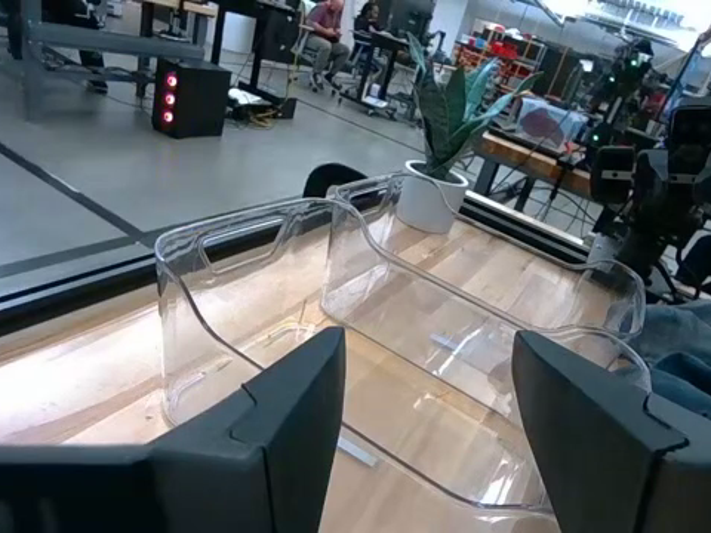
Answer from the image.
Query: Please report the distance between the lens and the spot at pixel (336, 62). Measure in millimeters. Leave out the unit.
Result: 5186
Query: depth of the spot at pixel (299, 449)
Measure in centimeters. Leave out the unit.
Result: 6.9
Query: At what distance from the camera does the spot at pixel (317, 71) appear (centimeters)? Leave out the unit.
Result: 522.5
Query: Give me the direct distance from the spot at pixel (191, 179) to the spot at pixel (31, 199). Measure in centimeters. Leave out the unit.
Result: 86.7
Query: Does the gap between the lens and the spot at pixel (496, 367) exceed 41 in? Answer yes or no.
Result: no
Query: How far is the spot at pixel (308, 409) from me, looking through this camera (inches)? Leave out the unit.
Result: 2.9
